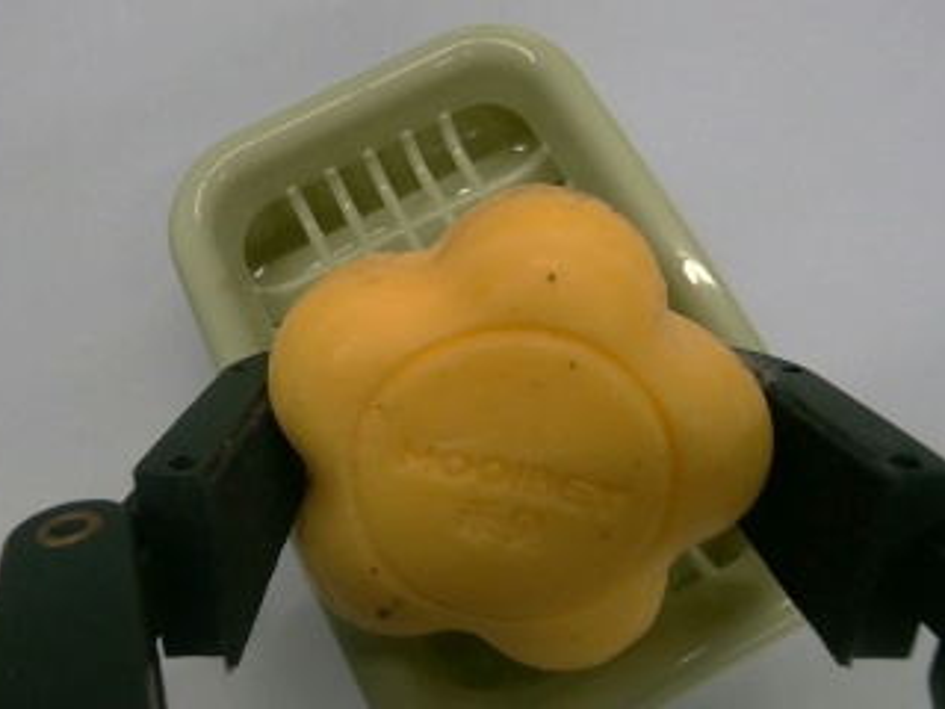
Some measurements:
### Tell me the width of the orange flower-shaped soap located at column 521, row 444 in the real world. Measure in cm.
Best guess: 5.2cm.

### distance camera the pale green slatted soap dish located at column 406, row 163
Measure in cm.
It's about 13.7cm away.

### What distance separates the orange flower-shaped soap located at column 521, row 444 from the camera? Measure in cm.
Its depth is about 6.8cm.

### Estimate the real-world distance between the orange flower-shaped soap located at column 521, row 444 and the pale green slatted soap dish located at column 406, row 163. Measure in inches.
I'd say 3.4in.

